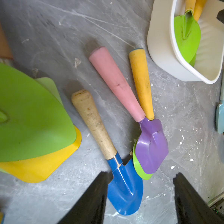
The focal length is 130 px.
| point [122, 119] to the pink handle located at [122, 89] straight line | 0.054 m |
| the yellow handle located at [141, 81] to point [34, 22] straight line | 0.133 m |
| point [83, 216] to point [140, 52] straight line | 0.175 m |
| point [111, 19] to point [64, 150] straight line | 0.173 m |
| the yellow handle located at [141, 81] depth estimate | 0.178 m |
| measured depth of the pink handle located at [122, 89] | 0.159 m |
